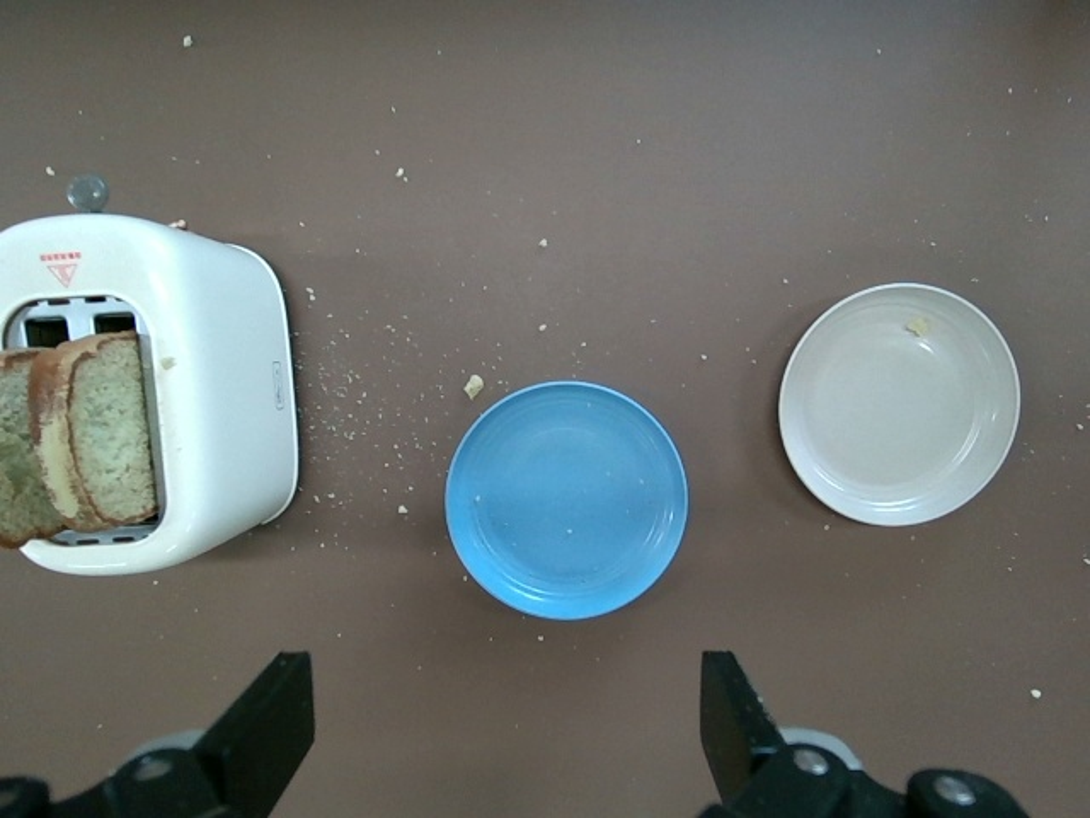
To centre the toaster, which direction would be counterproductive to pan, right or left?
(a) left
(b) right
(b)
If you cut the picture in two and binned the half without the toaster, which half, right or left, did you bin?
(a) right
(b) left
(a)
